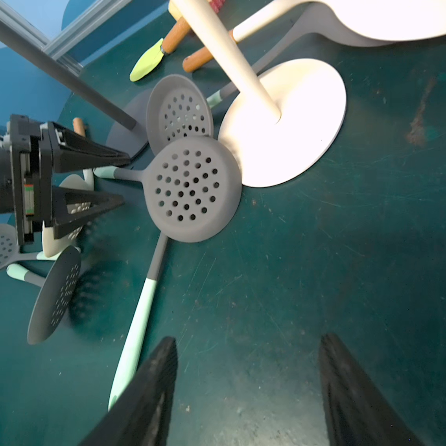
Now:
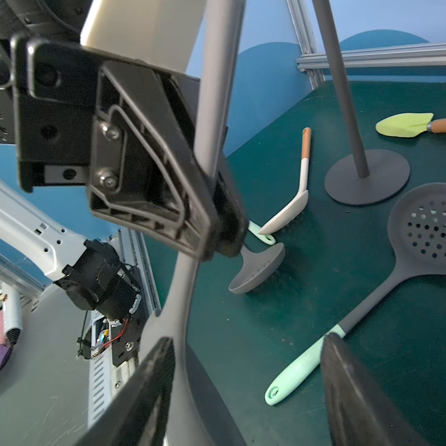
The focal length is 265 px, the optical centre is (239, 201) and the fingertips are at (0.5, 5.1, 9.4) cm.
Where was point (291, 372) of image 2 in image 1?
[122, 367]
